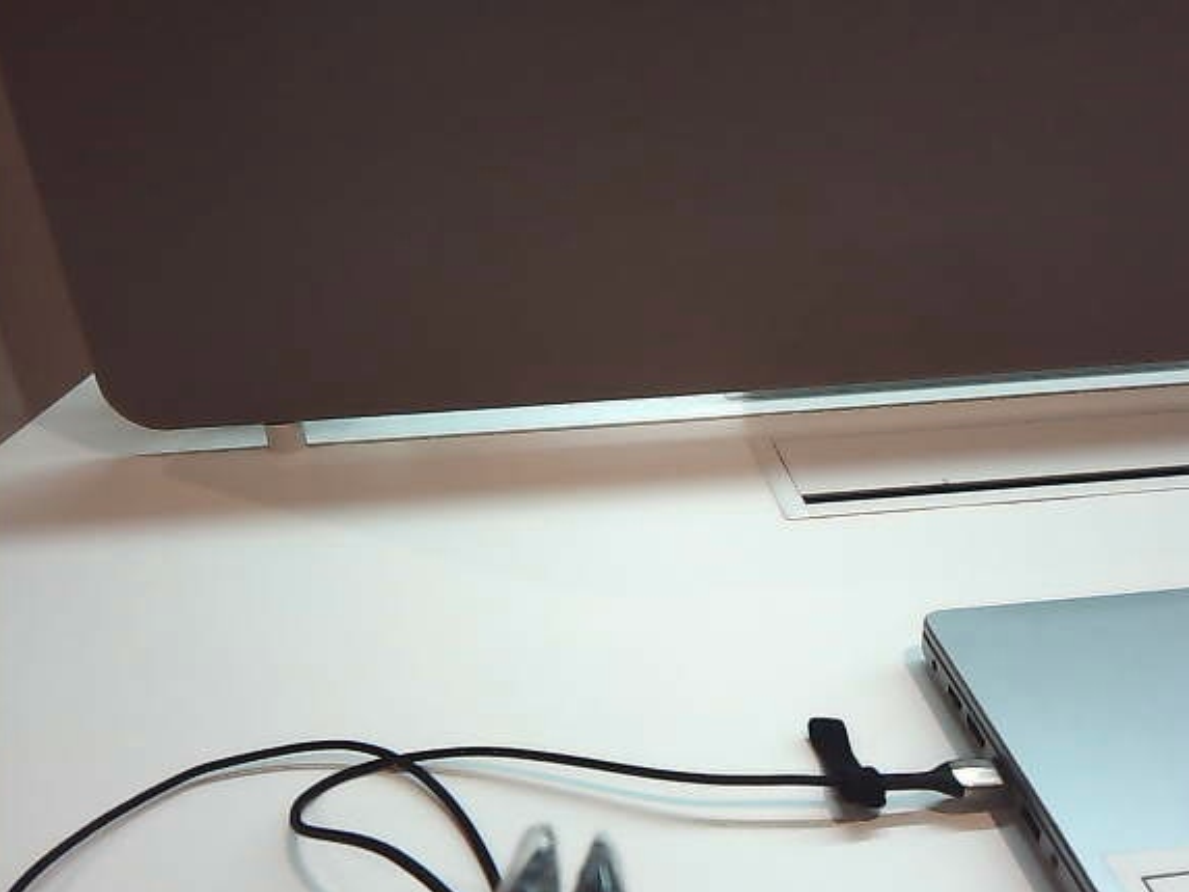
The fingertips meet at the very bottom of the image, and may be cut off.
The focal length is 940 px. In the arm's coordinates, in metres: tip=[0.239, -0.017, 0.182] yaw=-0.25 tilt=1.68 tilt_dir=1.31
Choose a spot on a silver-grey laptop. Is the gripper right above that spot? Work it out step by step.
Silver-grey laptop: pixel (1163, 727)
Spot straight below the gripper: below the picture
Error right in the picture ~ 0.171 m
Error up in the picture ~ 0.194 m
Picture right, in the arm's axes = (cos(yaw), sin(yaw)) = (cos(-0.25), sin(-0.25)) = (0.969, -0.247)
Picture up, in the arm's axes = (-sin(yaw), cos(yaw)) = (0.247, 0.969)
Move = error right * picture right + error up * picture up = 0.171 * (0.969, -0.247) + 0.194 * (0.247, 0.969) = (0.214, 0.146) m
Target = tip + move = (0.239, -0.017) + (0.214, 0.146) = (0.453, 0.129) m
Distance to move = sqrt(0.214**2 + 0.146**2) = 0.259 m
Lined up (within 0.02 m)? 0.259 >= 0.02, so no
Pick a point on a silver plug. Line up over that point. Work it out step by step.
Silver plug: pixel (976, 781)
Spot straight below the gripper: below the picture
Error right in the picture ~ 0.105 m
Error up in the picture ~ 0.180 m
Picture right, in the arm's axes = (cos(yaw), sin(yaw)) = (cos(-0.25), sin(-0.25)) = (0.969, -0.247)
Picture up, in the arm's axes = (-sin(yaw), cos(yaw)) = (0.247, 0.969)
Move = error right * picture right + error up * picture up = 0.105 * (0.969, -0.247) + 0.180 * (0.247, 0.969) = (0.146, 0.148) m
Target = tip + move = (0.239, -0.017) + (0.146, 0.148) = (0.385, 0.131) m
Distance to move = sqrt(0.146**2 + 0.148**2) = 0.208 m
Lined up to begin with (within 0.02 m)? 0.208 >= 0.02, so no
